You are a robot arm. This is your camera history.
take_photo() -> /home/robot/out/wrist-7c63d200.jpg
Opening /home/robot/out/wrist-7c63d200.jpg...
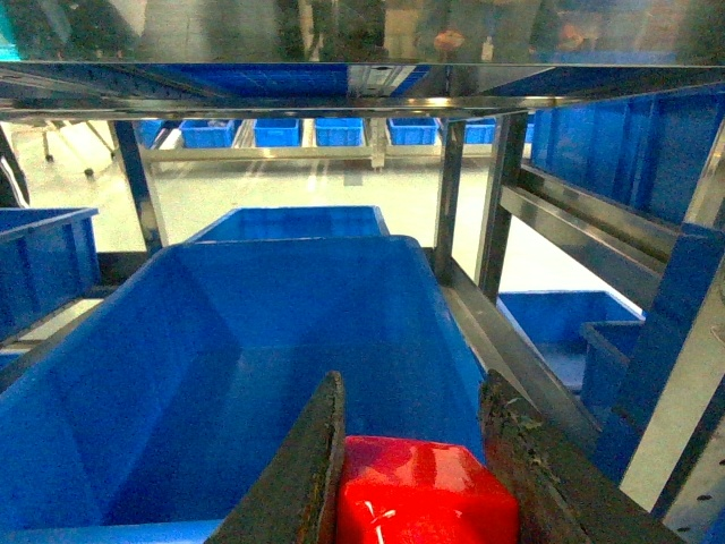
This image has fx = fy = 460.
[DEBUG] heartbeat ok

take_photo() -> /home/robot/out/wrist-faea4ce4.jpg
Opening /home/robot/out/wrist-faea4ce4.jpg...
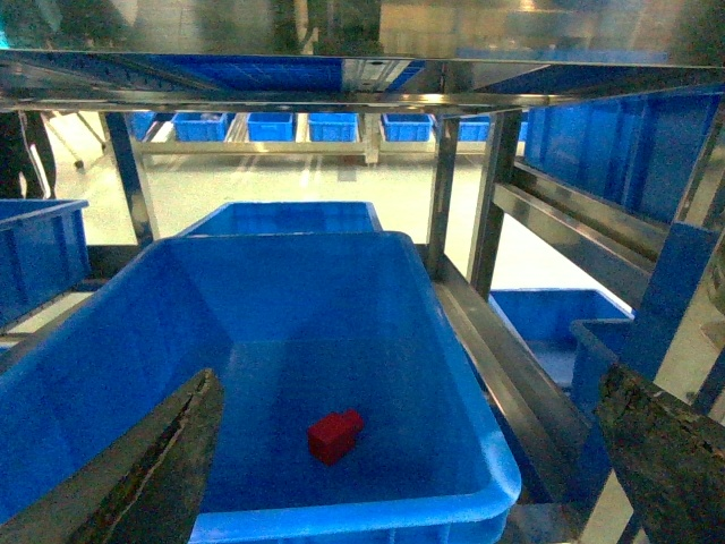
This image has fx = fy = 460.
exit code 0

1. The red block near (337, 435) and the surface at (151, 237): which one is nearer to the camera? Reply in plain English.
The nearer one is the red block near (337, 435).
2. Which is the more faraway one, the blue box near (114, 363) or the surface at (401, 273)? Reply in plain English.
the surface at (401, 273)
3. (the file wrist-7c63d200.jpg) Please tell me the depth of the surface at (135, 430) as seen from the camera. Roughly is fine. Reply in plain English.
I'd say 18 inches.
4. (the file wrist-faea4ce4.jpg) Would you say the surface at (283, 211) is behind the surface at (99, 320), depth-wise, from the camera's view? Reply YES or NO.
YES
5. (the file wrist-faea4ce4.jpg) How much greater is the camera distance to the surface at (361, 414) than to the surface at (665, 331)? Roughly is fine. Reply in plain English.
10 inches behind.
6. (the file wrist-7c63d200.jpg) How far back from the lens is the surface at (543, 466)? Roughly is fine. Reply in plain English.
Around 3 inches.
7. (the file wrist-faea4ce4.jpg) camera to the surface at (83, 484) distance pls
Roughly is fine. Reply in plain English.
Close to 3 inches.
